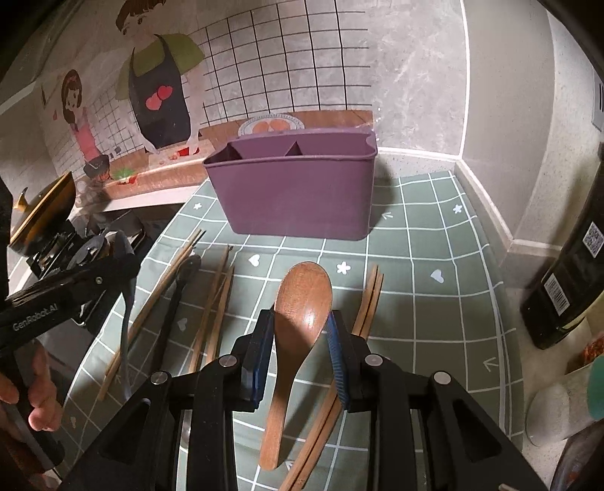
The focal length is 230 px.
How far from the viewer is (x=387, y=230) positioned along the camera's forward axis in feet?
0.87

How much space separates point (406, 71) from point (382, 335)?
334 millimetres

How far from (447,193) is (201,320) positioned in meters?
0.35

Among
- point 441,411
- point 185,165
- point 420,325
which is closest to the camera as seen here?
point 441,411

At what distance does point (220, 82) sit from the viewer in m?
0.29

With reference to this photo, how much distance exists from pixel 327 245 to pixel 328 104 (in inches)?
8.49

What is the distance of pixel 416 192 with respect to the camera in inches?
11.74

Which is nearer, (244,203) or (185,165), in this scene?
(244,203)

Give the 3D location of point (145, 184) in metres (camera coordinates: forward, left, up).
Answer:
(0.473, 0.395, 0.184)

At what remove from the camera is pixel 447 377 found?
6.1cm

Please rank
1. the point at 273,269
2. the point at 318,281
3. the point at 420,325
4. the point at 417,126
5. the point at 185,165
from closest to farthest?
1. the point at 318,281
2. the point at 420,325
3. the point at 273,269
4. the point at 417,126
5. the point at 185,165

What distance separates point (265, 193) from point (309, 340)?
0.17 m

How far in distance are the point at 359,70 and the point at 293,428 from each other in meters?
0.41

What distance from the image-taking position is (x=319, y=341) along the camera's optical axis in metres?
0.19

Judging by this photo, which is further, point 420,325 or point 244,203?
point 244,203

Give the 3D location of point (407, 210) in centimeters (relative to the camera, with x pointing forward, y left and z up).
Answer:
(28.2, -14.2, 6.2)

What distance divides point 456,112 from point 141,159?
65.1 cm

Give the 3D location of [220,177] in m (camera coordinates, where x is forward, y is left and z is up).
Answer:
(0.237, 0.090, 0.088)

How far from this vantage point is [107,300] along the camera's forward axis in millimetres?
244

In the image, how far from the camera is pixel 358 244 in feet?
0.85

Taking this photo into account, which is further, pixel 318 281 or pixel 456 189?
pixel 456 189

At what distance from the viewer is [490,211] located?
0.19 m

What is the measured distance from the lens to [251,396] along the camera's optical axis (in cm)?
6.7
